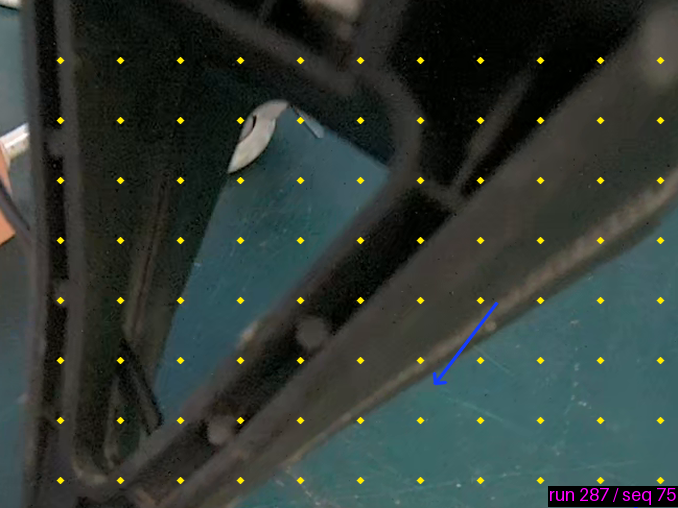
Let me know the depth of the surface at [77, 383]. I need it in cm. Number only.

8.3

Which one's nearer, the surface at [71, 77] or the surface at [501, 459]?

surface at [71, 77]

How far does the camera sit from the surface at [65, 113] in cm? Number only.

7.0

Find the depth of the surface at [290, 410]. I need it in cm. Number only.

6.6

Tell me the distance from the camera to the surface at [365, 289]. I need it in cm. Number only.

6.5

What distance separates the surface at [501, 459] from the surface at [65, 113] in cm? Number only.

13.9

